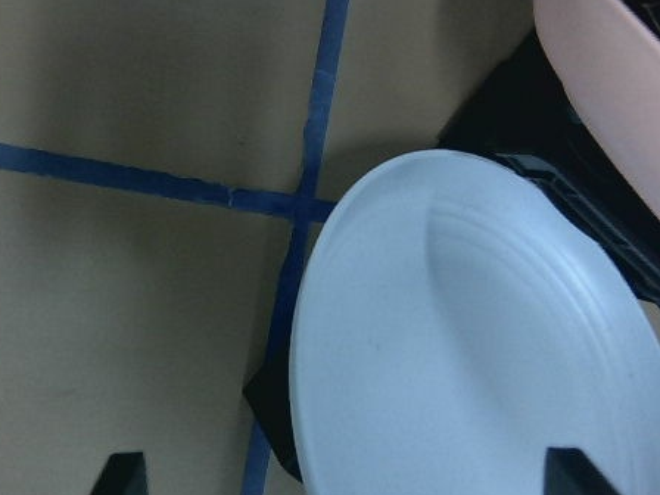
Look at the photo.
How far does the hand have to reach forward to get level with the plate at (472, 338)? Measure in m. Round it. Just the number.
0.12
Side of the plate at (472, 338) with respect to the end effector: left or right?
right
